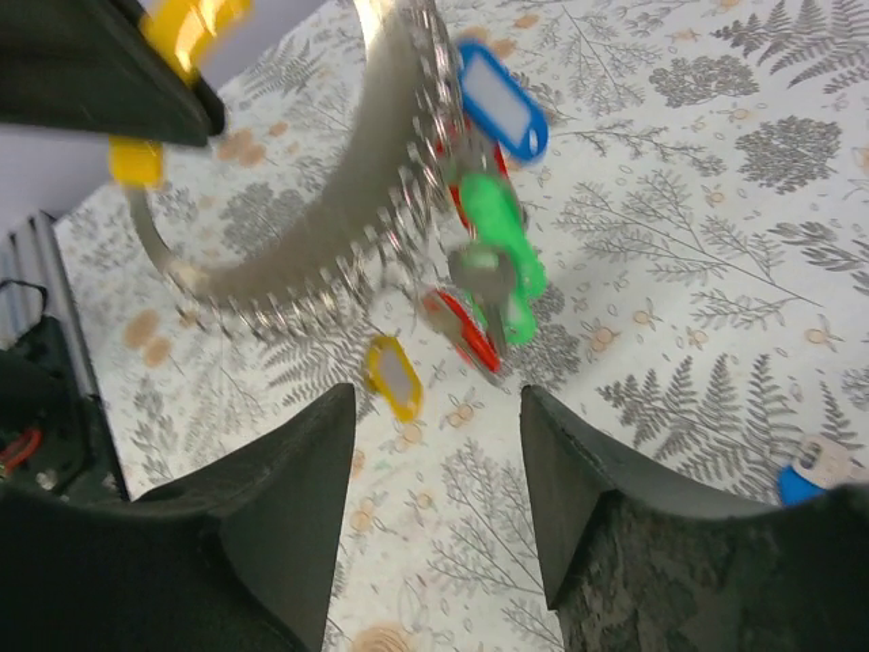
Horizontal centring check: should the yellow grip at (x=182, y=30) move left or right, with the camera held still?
Right
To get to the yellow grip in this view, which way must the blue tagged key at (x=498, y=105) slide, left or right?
Left
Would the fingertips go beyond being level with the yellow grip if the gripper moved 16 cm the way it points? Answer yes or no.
Yes
